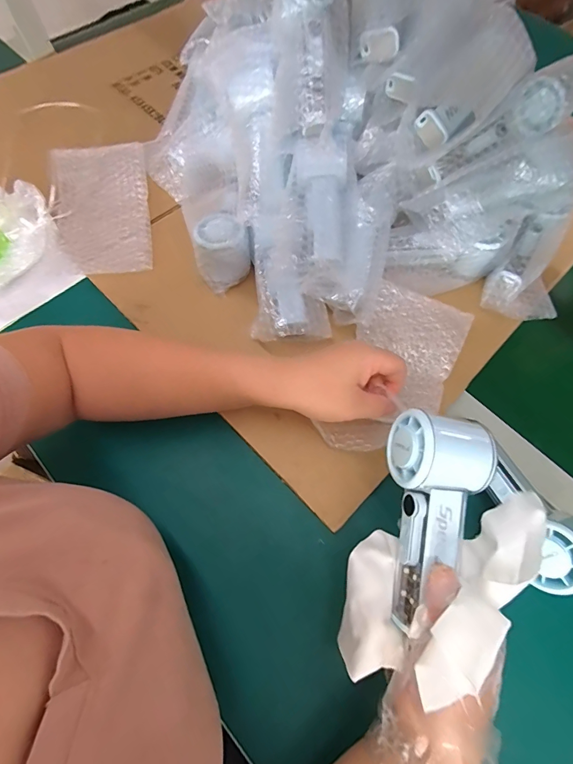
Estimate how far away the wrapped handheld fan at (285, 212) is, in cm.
39.6
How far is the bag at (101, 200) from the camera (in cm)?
48.7
